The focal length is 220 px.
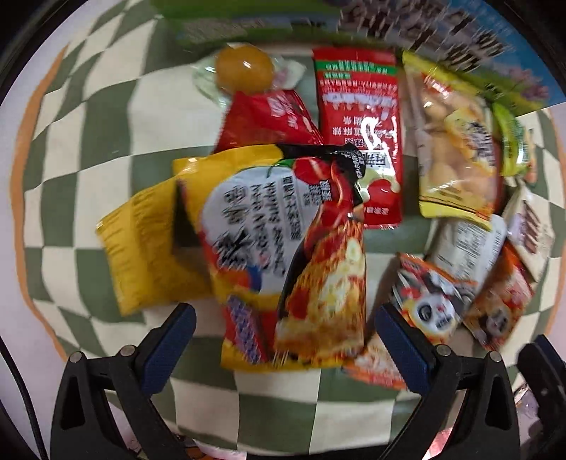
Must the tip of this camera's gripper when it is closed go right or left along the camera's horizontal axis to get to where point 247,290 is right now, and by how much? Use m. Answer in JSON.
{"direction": "left", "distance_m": 0.023}

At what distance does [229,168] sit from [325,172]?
0.056 meters

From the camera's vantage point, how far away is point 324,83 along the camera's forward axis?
0.390 feet

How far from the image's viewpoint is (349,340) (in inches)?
5.40

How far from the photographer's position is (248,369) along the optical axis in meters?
0.150

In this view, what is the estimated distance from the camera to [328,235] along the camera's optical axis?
11.9 cm

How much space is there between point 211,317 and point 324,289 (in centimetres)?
9.6

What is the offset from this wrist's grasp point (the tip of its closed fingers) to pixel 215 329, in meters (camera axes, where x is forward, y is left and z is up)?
(0.030, 0.056, -0.038)

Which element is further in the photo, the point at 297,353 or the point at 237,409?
the point at 237,409

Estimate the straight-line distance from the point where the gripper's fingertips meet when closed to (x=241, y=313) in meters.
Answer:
0.031

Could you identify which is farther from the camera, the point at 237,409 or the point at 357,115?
the point at 237,409

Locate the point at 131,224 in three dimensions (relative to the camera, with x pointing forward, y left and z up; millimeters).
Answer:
(126, 109, 12)

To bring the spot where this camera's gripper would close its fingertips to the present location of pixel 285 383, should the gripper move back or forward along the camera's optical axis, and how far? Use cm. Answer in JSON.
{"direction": "forward", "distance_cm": 3.4}

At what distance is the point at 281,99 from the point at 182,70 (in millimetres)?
89

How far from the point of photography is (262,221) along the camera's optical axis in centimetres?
12.0

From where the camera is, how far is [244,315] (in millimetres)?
134

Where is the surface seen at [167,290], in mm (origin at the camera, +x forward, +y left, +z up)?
(138, 85, -36)

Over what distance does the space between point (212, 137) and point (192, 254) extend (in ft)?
0.281

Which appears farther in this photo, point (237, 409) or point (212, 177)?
point (237, 409)

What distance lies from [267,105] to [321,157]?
0.051 metres

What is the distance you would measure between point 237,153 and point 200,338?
148mm

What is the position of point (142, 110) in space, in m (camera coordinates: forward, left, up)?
(0.125, 0.117, 0.106)

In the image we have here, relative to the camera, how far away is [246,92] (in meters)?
0.121

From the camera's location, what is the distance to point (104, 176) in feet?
0.445

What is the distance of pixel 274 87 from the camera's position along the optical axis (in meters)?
0.125
